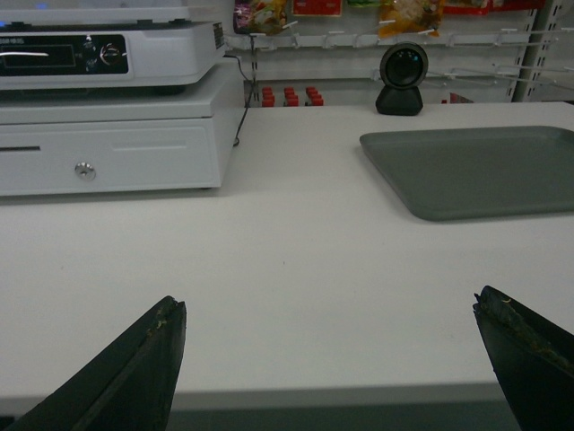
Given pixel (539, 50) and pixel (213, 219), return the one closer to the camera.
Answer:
pixel (213, 219)
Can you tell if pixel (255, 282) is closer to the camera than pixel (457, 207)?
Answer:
yes
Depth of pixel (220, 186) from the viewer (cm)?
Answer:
42.8cm
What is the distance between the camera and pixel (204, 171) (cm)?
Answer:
41.7cm
